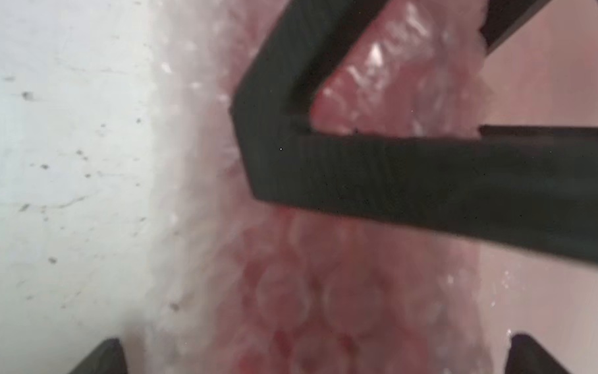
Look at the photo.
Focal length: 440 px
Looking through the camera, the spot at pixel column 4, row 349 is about 105 millimeters away.
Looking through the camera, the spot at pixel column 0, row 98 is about 96 millimeters away.
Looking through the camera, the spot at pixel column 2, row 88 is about 96 millimeters away.
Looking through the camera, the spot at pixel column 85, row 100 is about 103 millimeters away.
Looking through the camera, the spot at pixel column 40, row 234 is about 104 millimeters away.
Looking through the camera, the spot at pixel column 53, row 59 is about 99 millimeters away.
